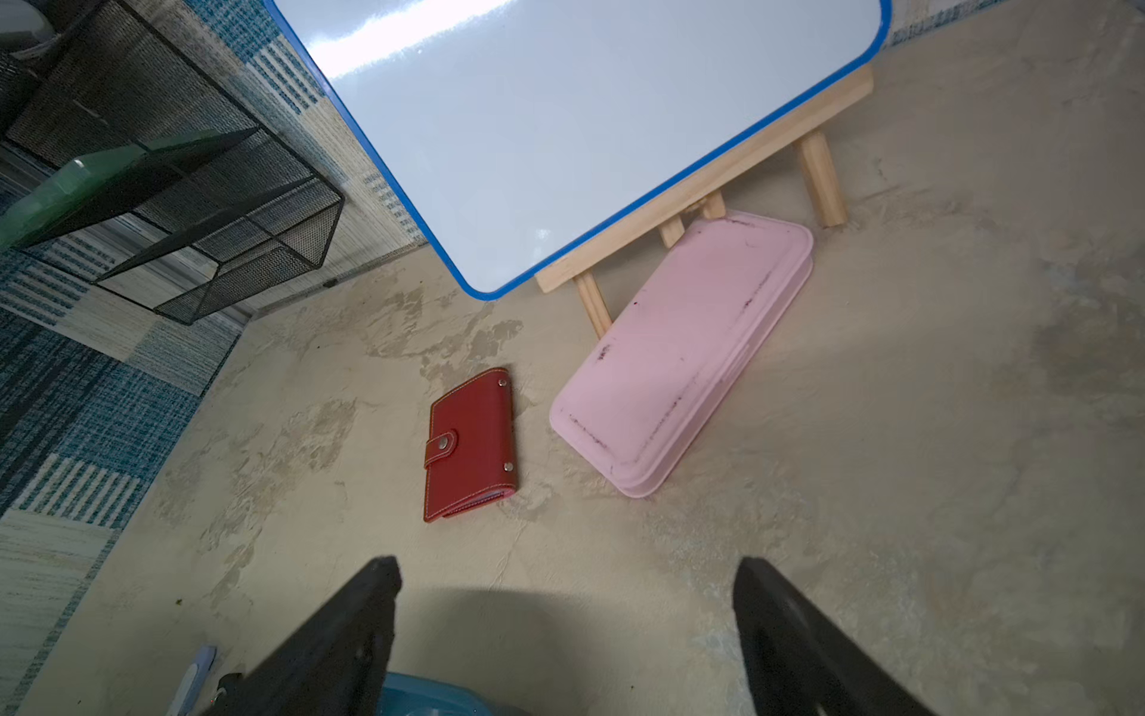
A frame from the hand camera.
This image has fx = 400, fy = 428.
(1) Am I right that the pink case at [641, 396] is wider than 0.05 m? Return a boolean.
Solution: true
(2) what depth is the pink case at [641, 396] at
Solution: roughly 0.258 m
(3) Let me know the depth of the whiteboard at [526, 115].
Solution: roughly 0.244 m
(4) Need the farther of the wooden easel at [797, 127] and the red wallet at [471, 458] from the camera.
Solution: the red wallet
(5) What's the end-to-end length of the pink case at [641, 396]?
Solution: roughly 0.198 m
